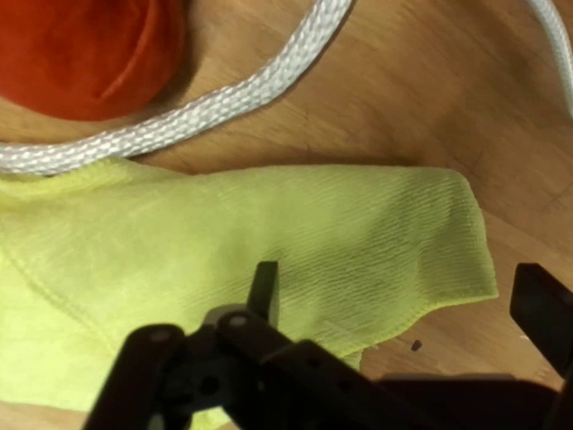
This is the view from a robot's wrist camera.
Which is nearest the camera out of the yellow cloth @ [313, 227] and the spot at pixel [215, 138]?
the yellow cloth @ [313, 227]
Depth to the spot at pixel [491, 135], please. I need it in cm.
19.1 centimetres
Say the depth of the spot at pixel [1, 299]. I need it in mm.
166 millimetres
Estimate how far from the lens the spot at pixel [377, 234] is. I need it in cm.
17.0 centimetres
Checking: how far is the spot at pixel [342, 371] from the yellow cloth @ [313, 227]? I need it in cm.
8.5 centimetres
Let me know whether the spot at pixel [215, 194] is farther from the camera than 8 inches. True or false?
false
